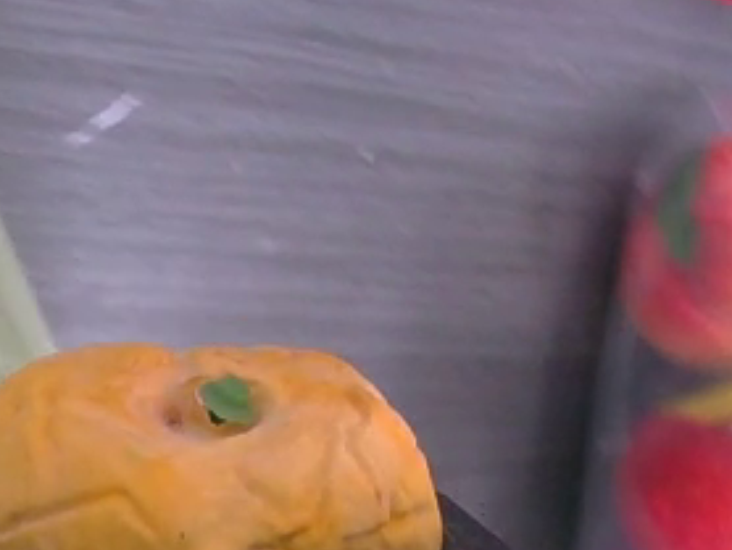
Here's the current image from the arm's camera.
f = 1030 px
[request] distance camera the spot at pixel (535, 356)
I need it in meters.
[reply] Its depth is about 0.367 meters.
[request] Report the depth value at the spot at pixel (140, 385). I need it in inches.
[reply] That's 4.3 inches.
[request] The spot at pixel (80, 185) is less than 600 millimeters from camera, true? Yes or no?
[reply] Yes
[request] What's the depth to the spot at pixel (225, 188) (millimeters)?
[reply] I'd say 301 millimeters.
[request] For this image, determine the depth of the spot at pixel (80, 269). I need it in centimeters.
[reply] Around 28.1 centimeters.
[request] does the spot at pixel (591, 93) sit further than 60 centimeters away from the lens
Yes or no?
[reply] No
